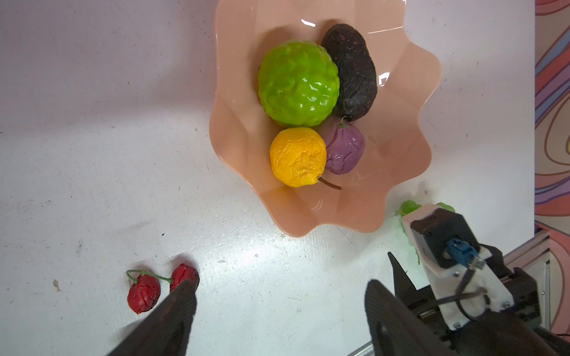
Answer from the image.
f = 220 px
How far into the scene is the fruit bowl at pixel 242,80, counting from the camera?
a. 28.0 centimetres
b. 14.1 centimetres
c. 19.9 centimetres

c

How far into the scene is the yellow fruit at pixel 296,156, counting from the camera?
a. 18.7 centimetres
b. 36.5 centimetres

a

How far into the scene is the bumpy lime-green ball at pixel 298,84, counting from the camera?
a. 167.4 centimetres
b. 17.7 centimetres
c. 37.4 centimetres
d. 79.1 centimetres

b

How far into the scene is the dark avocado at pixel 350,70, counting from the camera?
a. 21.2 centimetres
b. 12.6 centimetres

a

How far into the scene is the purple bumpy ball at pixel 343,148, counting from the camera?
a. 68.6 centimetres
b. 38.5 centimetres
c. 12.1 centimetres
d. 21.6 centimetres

d

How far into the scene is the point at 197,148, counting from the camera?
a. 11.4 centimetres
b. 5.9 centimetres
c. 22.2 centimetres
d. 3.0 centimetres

c

